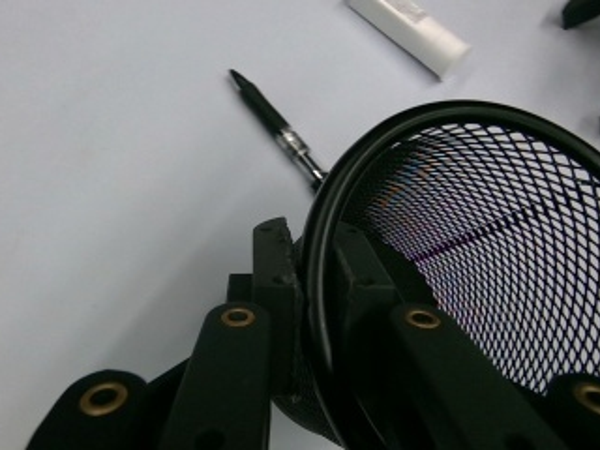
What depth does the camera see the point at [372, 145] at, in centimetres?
approximately 10.8 cm
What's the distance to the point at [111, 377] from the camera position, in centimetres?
approximately 5.9 cm
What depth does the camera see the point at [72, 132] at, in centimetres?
approximately 22.8 cm
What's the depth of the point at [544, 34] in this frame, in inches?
approximately 12.4 in
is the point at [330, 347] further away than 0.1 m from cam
nope
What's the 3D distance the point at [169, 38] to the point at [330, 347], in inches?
approximately 9.9 in
